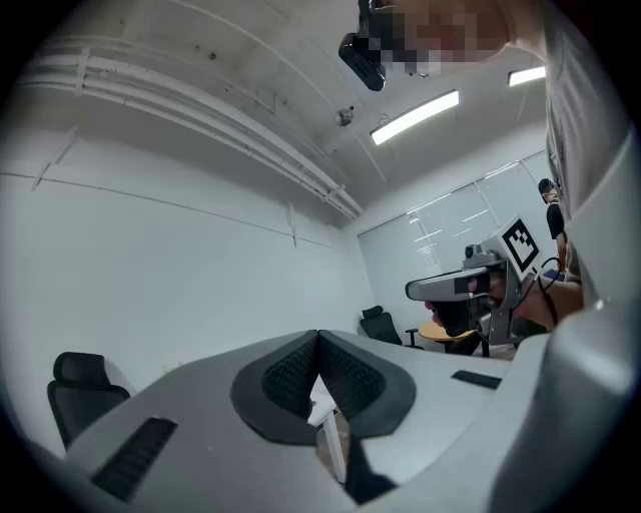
Q1. How much distance separates the camera from pixel (388,262)? Tell me briefly.
A1. It's 2.30 m away.

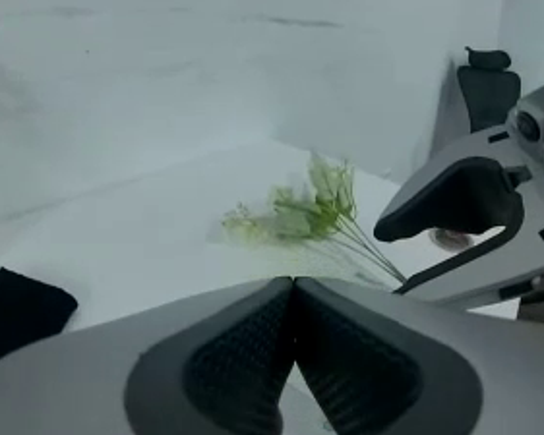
Q2. How much distance separates the camera from pixel (80,240)? Tell me briefly.
A2. It's 0.38 m away.

